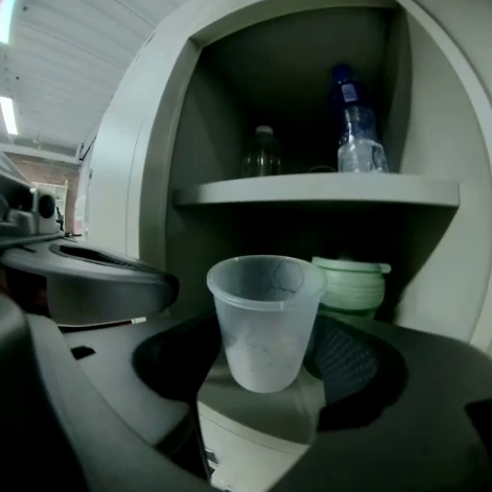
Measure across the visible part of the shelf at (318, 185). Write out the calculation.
Physical span ≈ 2.2 cm
Edge pixels: (318, 173), (318, 201)
Span in the image = 201 - 173 = 28 px
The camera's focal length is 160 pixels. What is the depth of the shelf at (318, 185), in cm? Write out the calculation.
Distance = focal length · physical span / span in the image = 160 · 2.2 / 28 = 12.6 cm
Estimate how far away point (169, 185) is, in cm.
17.2
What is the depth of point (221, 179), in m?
0.267
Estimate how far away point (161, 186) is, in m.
0.136
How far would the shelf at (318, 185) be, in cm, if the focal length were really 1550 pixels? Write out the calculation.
Distance = focal length · physical span / span in the image = 1550 · 2.2 / 28 = 121.8 cm
